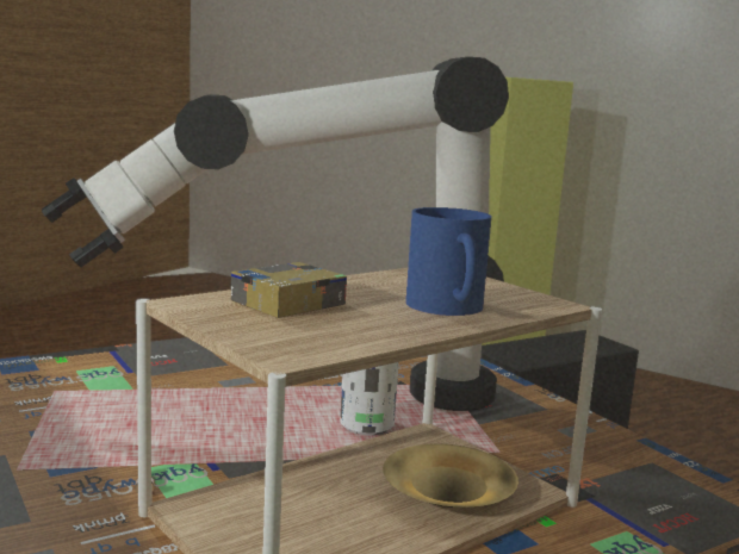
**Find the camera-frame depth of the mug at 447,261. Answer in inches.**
Around 29.3in.

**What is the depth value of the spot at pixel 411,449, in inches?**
That's 35.8in.

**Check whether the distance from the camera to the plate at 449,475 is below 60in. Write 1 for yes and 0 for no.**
1

